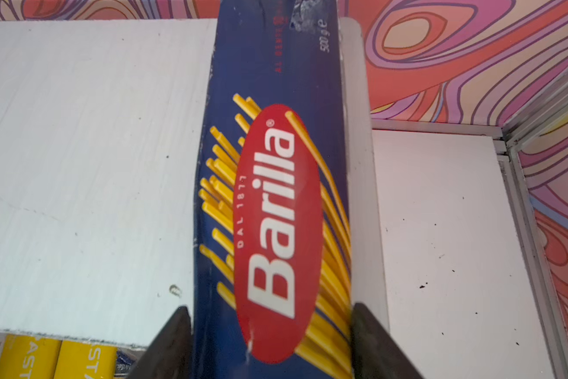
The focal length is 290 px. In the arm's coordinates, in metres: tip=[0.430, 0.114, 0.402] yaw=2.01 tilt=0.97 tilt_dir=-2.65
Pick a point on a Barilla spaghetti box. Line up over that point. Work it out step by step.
Barilla spaghetti box: at (272, 188)
Going straight down, the gripper lands at: (262, 320)
Offset right in the picture: about 0.005 m
Offset up in the picture: about 0.036 m
Picture right, in the arm's axes = (cos(yaw), sin(yaw)) = (cos(2.01), sin(2.01)) = (-0.425, 0.905)
Picture up, in the arm's axes = (-sin(yaw), cos(yaw)) = (-0.905, -0.425)
Move = offset right * picture right + offset up * picture up = 0.005 * (-0.425, 0.905) + 0.036 * (-0.905, -0.425) = (-0.035, -0.011) m
Goal = tip + move = (0.430, 0.114) + (-0.035, -0.011) = (0.395, 0.103) m
Distance to move = sqrt((-0.035)^2 + (-0.011)^2) = 0.037 m
Already lined up (within 0.02 m)? 0.037 >= 0.02, so no
